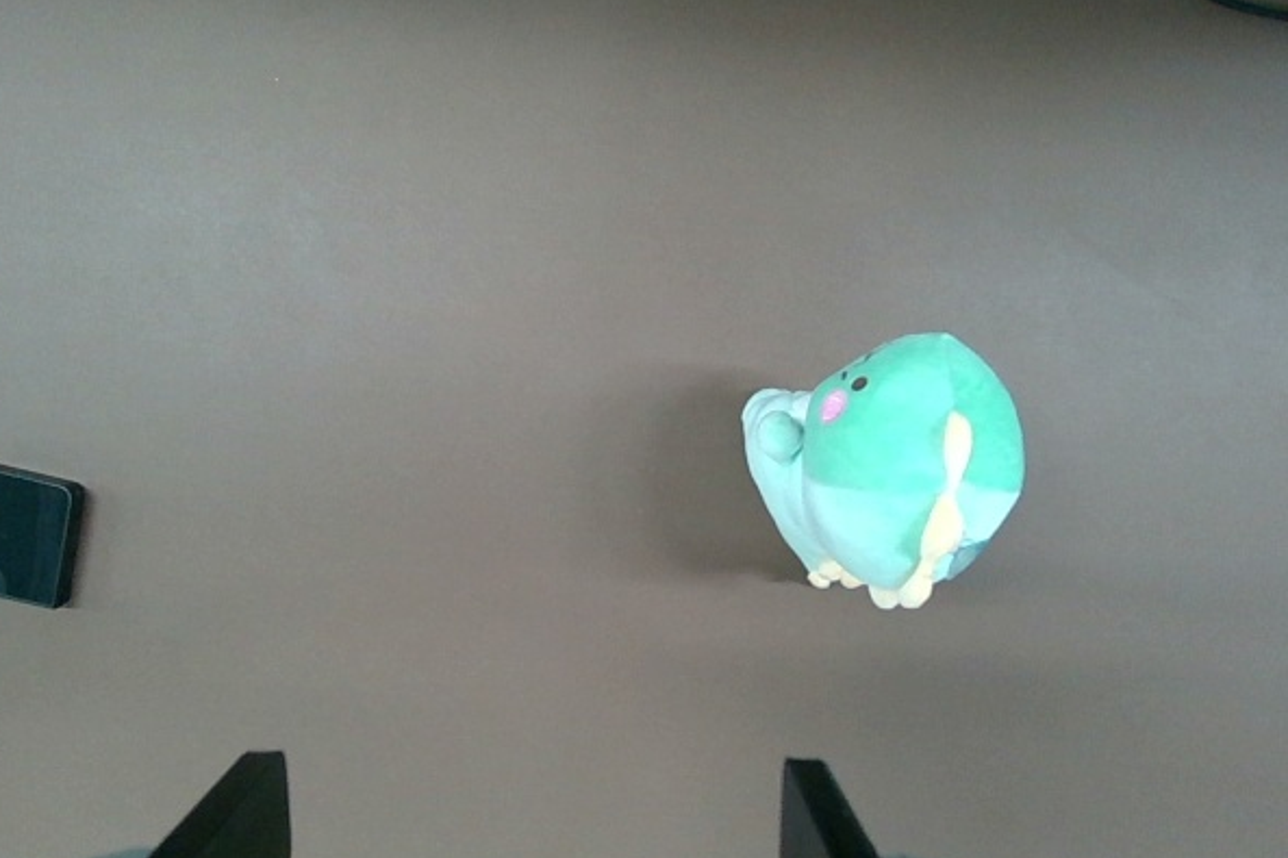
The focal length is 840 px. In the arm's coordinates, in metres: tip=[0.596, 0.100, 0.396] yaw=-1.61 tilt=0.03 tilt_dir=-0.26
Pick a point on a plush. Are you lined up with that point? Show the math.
Plush: pixel (885, 470)
Spot straight below the gripper: (573, 509)
Error right in the picture ≈ 0.148 m
Error up in the picture ≈ 0.039 m
Picture right, in the arm's axes = (cos(yaw), sin(yaw)) = (cos(-1.61), sin(-1.61)) = (-0.039, -0.999)
Picture up, in the arm's axes = (-sin(yaw), cos(yaw)) = (0.999, -0.039)
Move = error right × picture right + error up × picture up = 0.148 × (-0.039, -0.999) + 0.039 × (0.999, -0.039) = (0.033, -0.149) m
New position = tip + move = (0.596, 0.100) + (0.033, -0.149) = (0.629, -0.049) m
Length of the move = √(0.033² + (-0.149)²) = 0.153 m
Lined up (within 0.02 m)? 0.153 ≥ 0.02, so no
